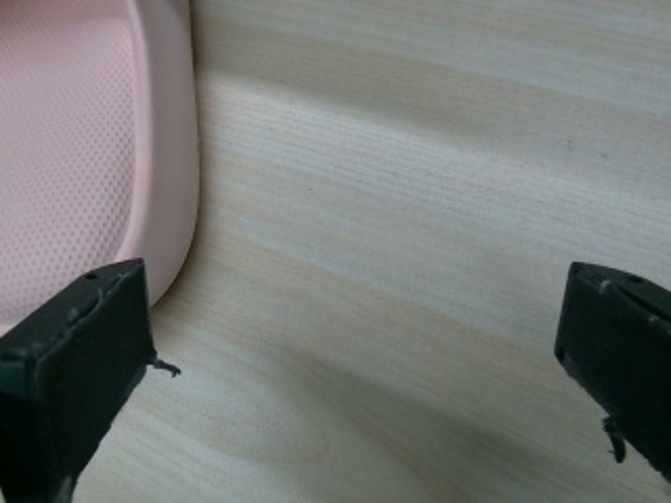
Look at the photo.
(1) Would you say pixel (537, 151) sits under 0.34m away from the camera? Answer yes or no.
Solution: Yes
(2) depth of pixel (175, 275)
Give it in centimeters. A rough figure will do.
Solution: 14cm
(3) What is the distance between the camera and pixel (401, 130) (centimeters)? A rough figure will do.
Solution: 15cm
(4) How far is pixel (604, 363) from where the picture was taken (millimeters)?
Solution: 83mm
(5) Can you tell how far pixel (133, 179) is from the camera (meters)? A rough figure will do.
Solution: 0.13m
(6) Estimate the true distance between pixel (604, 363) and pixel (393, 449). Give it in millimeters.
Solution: 64mm
